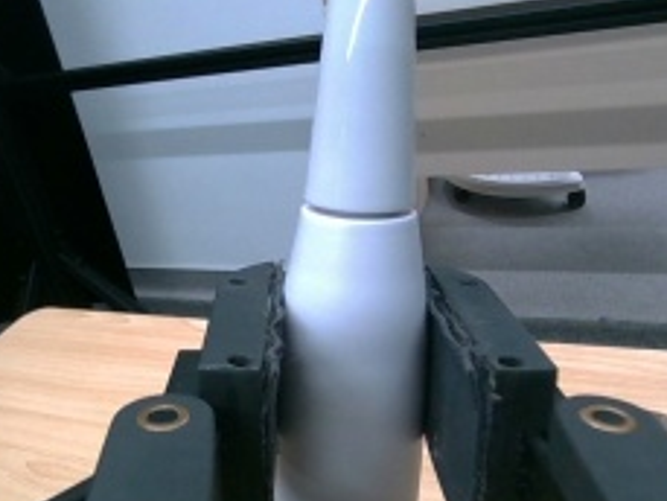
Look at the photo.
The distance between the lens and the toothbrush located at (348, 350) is 9.0 centimeters.
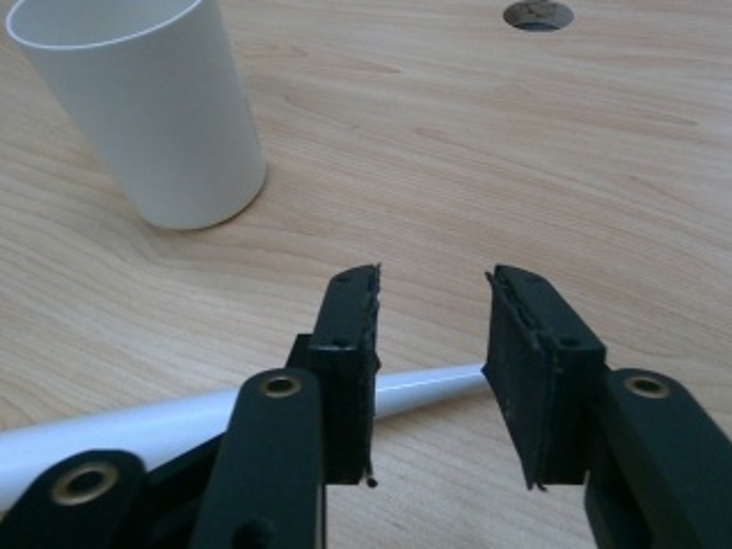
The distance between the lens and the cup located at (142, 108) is 19.0 centimeters.
